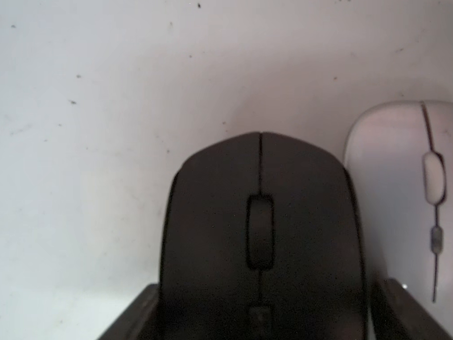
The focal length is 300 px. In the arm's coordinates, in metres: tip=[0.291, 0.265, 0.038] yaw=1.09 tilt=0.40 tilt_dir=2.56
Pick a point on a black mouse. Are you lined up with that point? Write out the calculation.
Black mouse: pixel (261, 242)
Going straight down, the gripper lands at: (268, 307)
Error right in the picture: about -0.003 m
Error up in the picture: about 0.025 m
Picture right, in the arm's axes = (cos(yaw), sin(yaw)) = (cos(1.09), sin(1.09)) = (0.462, 0.887)
Picture up, in the arm's axes = (-sin(yaw), cos(yaw)) = (-0.887, 0.462)
Move = error right * picture right + error up * picture up = -0.003 * (0.462, 0.887) + 0.025 * (-0.887, 0.462) = (-0.024, 0.009) m
New position = tip + move = (0.291, 0.265) + (-0.024, 0.009) = (0.267, 0.274) m
Length of the move = sqrt((-0.024)^2 + 0.009^2) = 0.026 m
Lined up (within 0.02 m)? 0.026 >= 0.02, so no
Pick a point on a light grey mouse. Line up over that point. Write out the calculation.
Light grey mouse: pixel (426, 205)
Going straight down, the gripper lands at: (268, 307)
Error right in the picture: about 0.051 m
Error up in the picture: about 0.030 m
Picture right, in the arm's axes = (cos(yaw), sin(yaw)) = (cos(1.09), sin(1.09)) = (0.462, 0.887)
Picture up, in the arm's axes = (-sin(yaw), cos(yaw)) = (-0.887, 0.462)
Move = error right * picture right + error up * picture up = 0.051 * (0.462, 0.887) + 0.030 * (-0.887, 0.462) = (-0.003, 0.059) m
New position = tip + move = (0.291, 0.265) + (-0.003, 0.059) = (0.288, 0.324) m
Length of the move = sqrt((-0.003)^2 + 0.059^2) = 0.059 m
Already lined up (within 0.02 m)? 0.059 >= 0.02, so no
